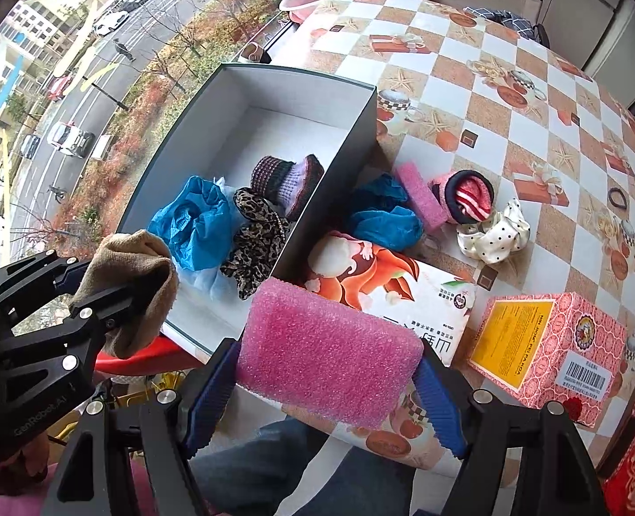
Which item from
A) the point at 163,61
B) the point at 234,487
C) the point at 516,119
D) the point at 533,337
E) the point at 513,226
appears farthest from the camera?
the point at 163,61

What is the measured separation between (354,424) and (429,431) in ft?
0.687

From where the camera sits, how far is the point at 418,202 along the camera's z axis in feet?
0.796

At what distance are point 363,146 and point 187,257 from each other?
0.206m

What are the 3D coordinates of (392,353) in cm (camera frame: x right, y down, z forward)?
(2.8, 3.5, 9.4)

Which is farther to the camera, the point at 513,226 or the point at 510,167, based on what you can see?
the point at 510,167

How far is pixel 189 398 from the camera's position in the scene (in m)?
0.070

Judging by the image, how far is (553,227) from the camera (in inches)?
9.54

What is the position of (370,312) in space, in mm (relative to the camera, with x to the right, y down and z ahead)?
(42, 44, 214)

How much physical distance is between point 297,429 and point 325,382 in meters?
0.458

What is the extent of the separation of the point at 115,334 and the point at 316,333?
100mm

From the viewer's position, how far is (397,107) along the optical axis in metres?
0.310

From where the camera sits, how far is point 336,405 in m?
0.096

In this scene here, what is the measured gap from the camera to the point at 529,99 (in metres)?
0.268

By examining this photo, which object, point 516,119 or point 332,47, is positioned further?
point 332,47

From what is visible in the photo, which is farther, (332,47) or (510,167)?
(332,47)

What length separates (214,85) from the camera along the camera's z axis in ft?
0.896

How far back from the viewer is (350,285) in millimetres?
221

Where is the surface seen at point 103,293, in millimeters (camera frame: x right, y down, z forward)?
(-102, 16, 99)

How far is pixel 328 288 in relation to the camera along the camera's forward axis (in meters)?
0.224

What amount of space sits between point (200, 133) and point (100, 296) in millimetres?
275

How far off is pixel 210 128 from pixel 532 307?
400mm

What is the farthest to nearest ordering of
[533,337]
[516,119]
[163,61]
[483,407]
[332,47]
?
[163,61]
[332,47]
[516,119]
[533,337]
[483,407]
